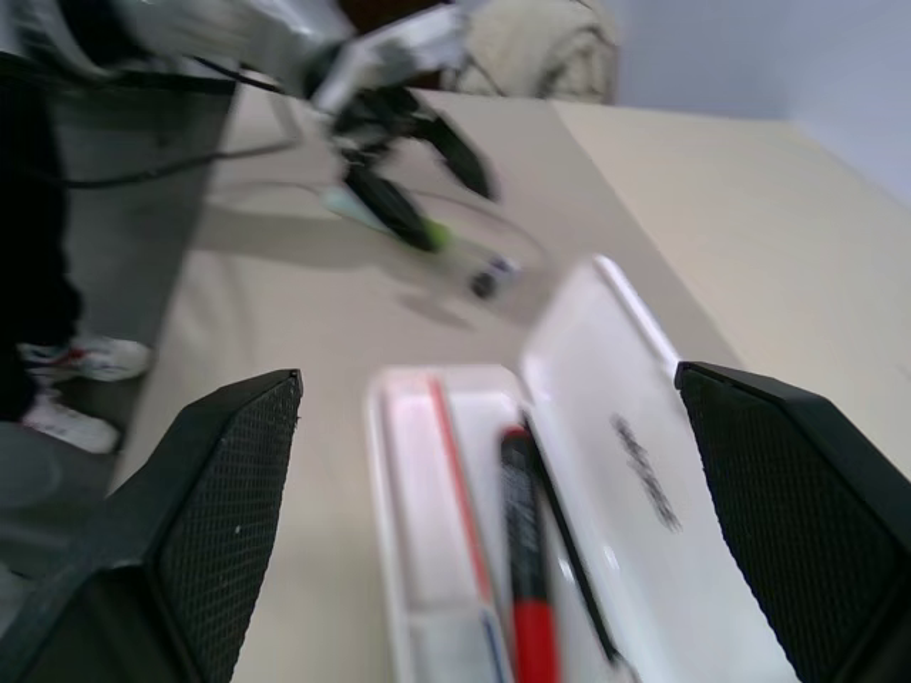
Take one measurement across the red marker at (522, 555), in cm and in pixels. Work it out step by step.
Physical size: about 1.5 cm
Opposite edges: (510, 556), (544, 554)
Size in pixels = sqrt((544 - 510)^2 + (556 - 554)^2) = 34 px
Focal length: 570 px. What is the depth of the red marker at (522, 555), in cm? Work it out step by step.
Depth = focal length * physical size / size in pixels = 570 * 1.5 / 34 = 25.1 cm
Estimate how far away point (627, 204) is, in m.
0.527
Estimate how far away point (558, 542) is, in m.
0.265
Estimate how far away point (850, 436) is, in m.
0.068
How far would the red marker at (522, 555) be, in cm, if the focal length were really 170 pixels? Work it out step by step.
Depth = focal length * physical size / size in pixels = 170 * 1.5 / 34 = 7.5 cm
